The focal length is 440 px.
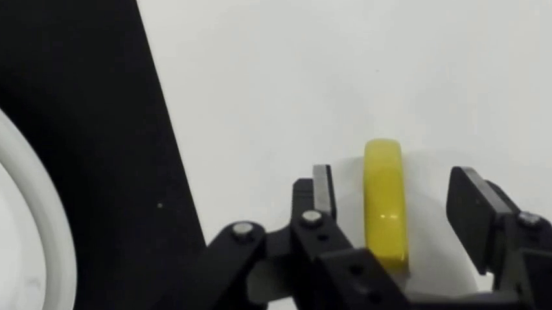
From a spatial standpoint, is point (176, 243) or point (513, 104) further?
point (176, 243)

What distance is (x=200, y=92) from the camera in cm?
24.4

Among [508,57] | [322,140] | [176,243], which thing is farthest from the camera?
[176,243]

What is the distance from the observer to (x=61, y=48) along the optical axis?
25.3 cm

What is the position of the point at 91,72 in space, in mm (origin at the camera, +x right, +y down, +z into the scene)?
(-103, -47, 254)

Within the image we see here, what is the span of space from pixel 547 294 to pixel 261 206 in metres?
0.19

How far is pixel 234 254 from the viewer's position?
110 mm

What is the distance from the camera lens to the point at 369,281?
90mm

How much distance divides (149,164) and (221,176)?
4.4cm

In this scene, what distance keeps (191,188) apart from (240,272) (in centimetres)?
16.5

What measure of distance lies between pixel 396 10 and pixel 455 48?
34mm

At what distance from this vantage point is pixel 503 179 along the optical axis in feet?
0.73

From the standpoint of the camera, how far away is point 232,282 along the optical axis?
0.332ft

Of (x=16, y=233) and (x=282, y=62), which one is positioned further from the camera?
(x=16, y=233)

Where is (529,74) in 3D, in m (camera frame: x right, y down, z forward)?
(0.122, -0.039, 0.205)

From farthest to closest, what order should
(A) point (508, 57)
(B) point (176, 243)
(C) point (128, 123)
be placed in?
(B) point (176, 243) → (C) point (128, 123) → (A) point (508, 57)

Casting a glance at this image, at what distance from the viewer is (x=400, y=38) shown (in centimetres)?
21.2

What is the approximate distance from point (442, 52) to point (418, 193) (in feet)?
0.25

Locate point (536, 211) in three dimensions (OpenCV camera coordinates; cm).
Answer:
(13.7, 3.0, 22.6)

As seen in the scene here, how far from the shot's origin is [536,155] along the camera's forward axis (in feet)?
0.71

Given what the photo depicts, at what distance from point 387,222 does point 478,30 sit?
110 mm

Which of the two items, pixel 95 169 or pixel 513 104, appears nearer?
pixel 513 104

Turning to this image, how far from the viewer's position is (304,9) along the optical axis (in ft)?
0.71
